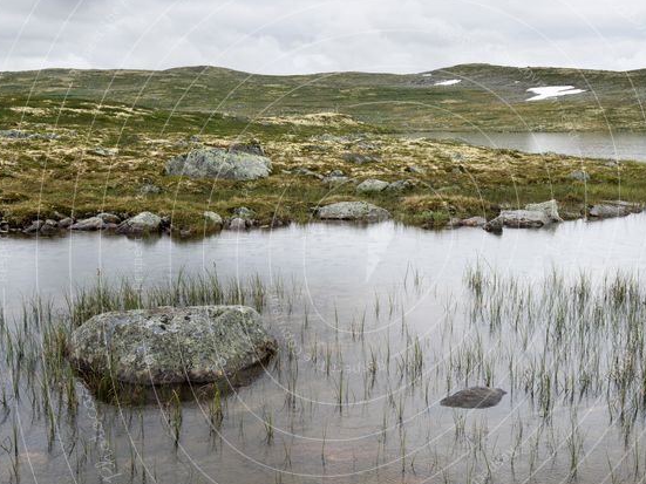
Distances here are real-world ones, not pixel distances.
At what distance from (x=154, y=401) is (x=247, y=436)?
6.88 ft

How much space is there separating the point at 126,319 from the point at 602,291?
12.0 metres

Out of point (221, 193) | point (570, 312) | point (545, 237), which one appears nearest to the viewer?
point (570, 312)

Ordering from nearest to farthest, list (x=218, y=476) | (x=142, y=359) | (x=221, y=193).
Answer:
(x=218, y=476), (x=142, y=359), (x=221, y=193)

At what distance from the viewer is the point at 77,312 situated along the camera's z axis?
16.1 m

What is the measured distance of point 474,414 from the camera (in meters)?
10.5

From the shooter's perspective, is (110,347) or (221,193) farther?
(221,193)

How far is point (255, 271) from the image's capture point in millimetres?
22044

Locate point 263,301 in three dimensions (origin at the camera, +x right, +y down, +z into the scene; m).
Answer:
(-1.49, 1.50, 17.61)

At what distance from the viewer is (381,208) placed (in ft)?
116

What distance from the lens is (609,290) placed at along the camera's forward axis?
17.9 metres

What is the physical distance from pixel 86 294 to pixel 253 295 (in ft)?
14.5

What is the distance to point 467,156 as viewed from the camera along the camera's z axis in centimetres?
5921

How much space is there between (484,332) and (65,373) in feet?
27.4

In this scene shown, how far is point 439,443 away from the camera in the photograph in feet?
31.2

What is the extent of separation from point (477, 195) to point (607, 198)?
24.4ft

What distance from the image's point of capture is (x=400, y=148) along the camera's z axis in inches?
2671

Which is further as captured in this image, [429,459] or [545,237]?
[545,237]

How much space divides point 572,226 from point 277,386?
22432mm

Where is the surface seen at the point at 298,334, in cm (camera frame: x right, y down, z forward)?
(-52, 199, 1500)

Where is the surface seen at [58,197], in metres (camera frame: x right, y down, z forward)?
(-13.35, -2.21, 36.68)

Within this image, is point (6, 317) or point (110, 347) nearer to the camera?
point (110, 347)

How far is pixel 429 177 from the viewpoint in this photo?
1818 inches
